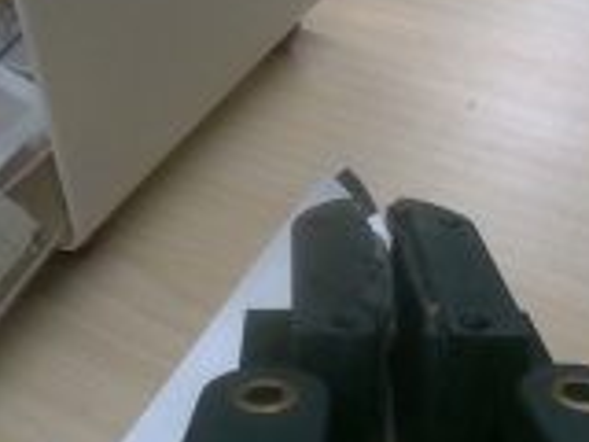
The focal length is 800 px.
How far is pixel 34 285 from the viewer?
0.23 metres

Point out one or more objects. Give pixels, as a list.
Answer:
- white packet [167, 425]

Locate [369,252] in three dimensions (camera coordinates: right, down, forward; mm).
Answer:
(9, 4, 96)

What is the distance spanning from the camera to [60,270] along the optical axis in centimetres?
23.0

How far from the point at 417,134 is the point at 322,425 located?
21.5 cm

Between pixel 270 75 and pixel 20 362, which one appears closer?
pixel 20 362

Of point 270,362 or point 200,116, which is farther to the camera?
point 200,116

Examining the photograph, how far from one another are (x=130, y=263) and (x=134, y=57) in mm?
62

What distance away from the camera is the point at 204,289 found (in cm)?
22.5

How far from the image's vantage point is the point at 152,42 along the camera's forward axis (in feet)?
0.68

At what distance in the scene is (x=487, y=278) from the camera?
86mm

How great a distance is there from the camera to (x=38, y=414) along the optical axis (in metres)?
0.20

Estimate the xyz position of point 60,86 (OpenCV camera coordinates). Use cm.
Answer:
(-5.2, -3.0, 17.9)

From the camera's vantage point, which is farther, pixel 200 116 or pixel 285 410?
pixel 200 116

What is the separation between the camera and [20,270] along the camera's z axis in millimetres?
196

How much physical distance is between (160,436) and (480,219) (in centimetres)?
15.8

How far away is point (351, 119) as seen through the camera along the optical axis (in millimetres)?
278
